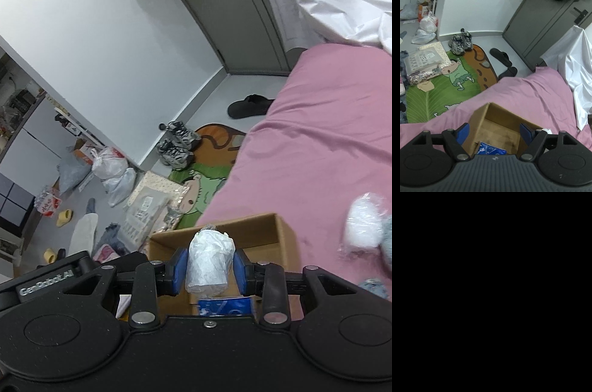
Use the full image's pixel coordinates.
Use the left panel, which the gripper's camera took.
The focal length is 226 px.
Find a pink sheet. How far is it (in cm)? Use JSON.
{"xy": [340, 120], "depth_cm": 30.2}
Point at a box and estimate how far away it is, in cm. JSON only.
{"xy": [264, 229], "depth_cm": 22.5}
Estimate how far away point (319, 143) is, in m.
0.304
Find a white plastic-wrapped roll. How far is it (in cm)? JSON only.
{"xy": [209, 261], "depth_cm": 12.6}
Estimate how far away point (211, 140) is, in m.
1.128
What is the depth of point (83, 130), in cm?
115.0
